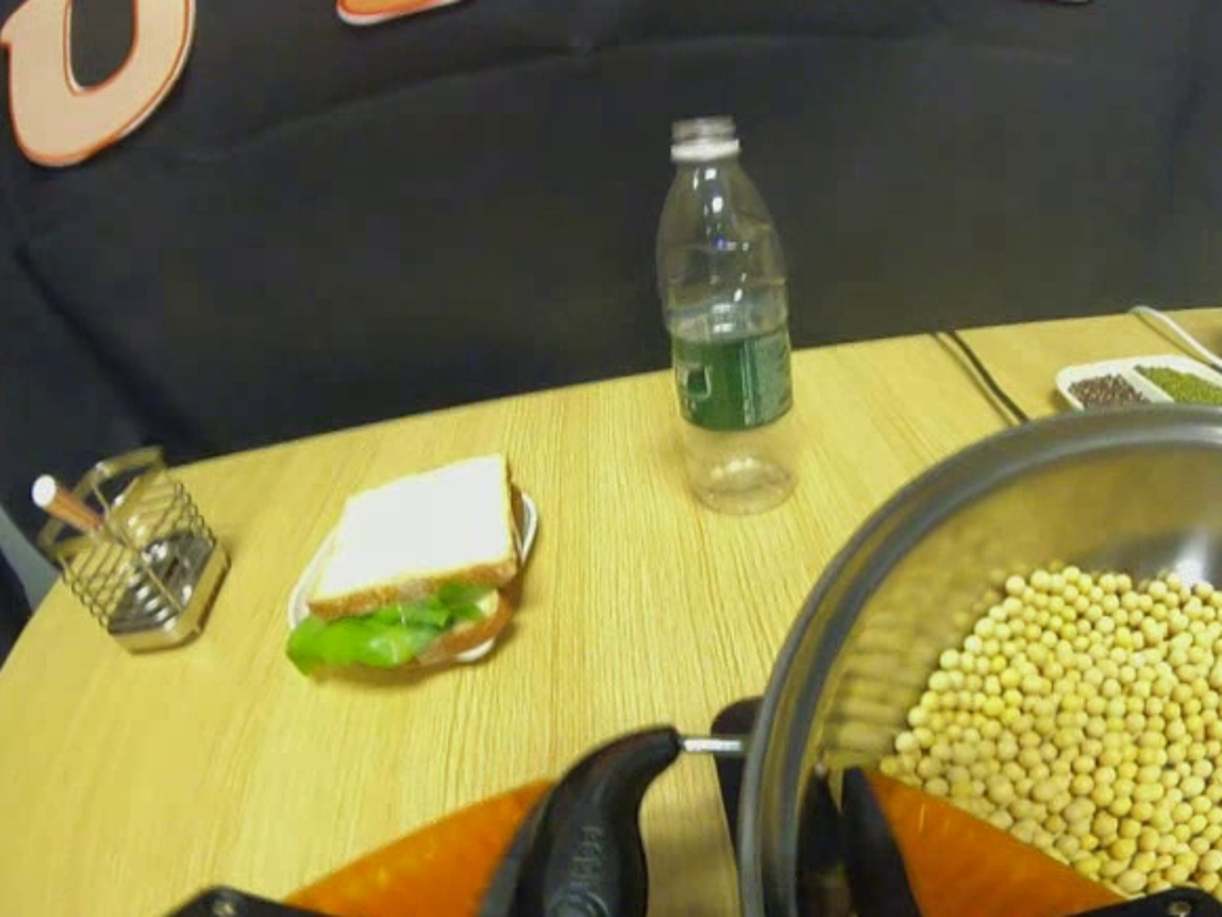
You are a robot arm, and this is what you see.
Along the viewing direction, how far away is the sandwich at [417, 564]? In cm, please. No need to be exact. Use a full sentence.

From where the picture was taken, the sandwich at [417, 564] is about 27cm away.

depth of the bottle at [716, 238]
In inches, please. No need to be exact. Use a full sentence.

The z-distance from the camera to the bottle at [716, 238] is 10in.

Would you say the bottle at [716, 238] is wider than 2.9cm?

Yep

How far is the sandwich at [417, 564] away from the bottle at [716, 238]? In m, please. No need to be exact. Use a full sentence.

The 3D distance between the sandwich at [417, 564] and the bottle at [716, 238] comes to 0.20m.

